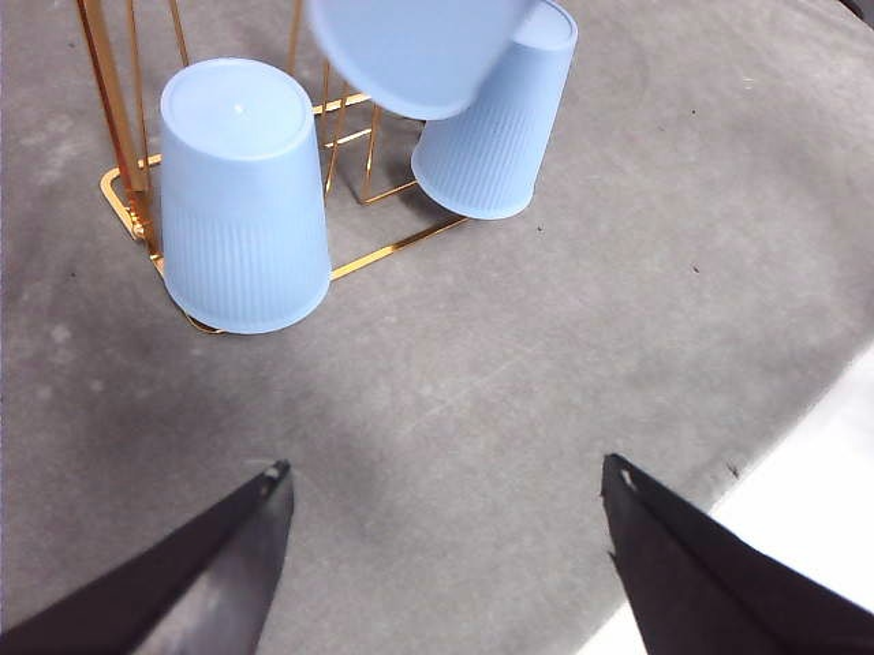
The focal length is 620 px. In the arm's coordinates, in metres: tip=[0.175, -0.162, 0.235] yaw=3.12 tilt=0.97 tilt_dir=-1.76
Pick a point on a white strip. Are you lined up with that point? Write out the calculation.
White strip: at (799, 508)
Going straight down, the gripper lands at: (347, 634)
Gap right in the image: about 0.282 m
Gap up in the image: about 0.082 m
Image right, in the arm's axes = (cos(yaw), sin(yaw)) = (cos(3.12), sin(3.12)) = (-1.000, 0.022)
Image up, in the arm's axes = (-sin(yaw), cos(yaw)) = (-0.022, -1.000)
Move = gap right * image right + gap up * image up = 0.282 * (-1.000, 0.022) + 0.082 * (-0.022, -1.000) = (-0.284, -0.076) m
New position = tip + move = (0.175, -0.162) + (-0.284, -0.076) = (-0.109, -0.238) m
Length of the move = sqrt((-0.284)^2 + (-0.076)^2) = 0.294 m
Lined up (within 0.02 m)? 0.294 >= 0.02, so no
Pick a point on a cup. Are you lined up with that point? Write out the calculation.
Cup: at (247, 262)
Going straight down, the gripper lands at: (347, 634)
Gap right in the image: about -0.065 m
Gap up in the image: about 0.131 m
Image right, in the arm's axes = (cos(yaw), sin(yaw)) = (cos(3.12), sin(3.12)) = (-1.000, 0.022)
Image up, in the arm's axes = (-sin(yaw), cos(yaw)) = (-0.022, -1.000)
Move = gap right * image right + gap up * image up = -0.065 * (-1.000, 0.022) + 0.131 * (-0.022, -1.000) = (0.062, -0.132) m
New position = tip + move = (0.175, -0.162) + (0.062, -0.132) = (0.237, -0.294) m
Length of the move = sqrt(0.062^2 + (-0.132)^2) = 0.146 m
Lined up (within 0.02 m)? 0.146 >= 0.02, so no
